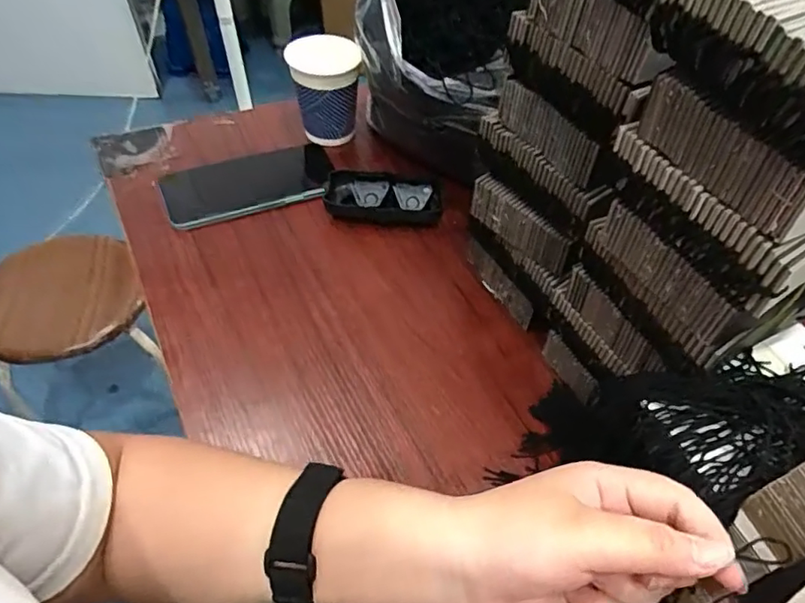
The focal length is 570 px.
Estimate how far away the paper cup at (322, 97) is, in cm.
57.3
